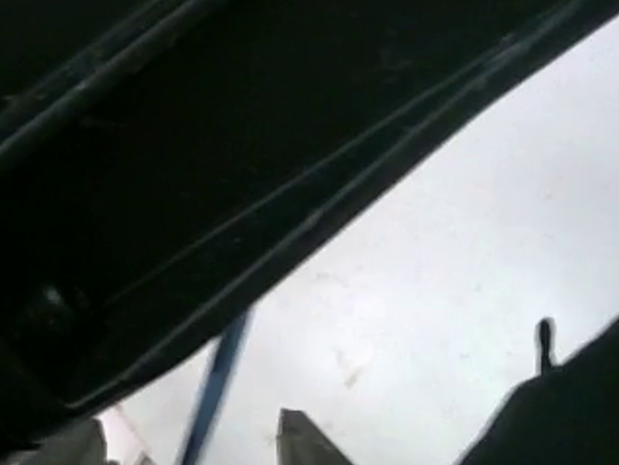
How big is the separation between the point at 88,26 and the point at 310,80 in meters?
0.021

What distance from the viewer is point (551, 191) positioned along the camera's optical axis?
19.36 inches

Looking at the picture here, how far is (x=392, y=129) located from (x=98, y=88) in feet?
0.091

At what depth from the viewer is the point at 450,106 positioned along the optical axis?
0.249 feet

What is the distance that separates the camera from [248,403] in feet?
1.900

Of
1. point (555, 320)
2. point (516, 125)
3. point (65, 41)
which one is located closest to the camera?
point (65, 41)

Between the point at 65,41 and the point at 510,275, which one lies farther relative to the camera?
the point at 510,275

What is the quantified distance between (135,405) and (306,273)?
217 mm

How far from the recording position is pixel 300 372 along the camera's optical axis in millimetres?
559

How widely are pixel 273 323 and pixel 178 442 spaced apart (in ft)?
0.430

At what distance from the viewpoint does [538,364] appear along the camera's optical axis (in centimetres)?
44.2

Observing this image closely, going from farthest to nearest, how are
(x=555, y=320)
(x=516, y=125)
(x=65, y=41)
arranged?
1. (x=516, y=125)
2. (x=555, y=320)
3. (x=65, y=41)

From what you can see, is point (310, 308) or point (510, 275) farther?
point (310, 308)

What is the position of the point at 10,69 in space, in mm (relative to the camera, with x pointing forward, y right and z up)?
(68, -27, 15)

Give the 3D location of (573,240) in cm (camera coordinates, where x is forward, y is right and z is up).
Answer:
(46.7, 15.2, -0.6)

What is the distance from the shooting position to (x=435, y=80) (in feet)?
0.251

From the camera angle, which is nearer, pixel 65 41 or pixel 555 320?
pixel 65 41

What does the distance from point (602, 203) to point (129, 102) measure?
1.430 ft

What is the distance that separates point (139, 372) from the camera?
72 mm

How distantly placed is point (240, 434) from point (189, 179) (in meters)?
0.524

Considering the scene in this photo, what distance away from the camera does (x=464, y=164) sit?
21.56 inches

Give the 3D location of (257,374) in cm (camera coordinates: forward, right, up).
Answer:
(58.7, -4.0, -11.0)

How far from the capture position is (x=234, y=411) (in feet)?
1.916
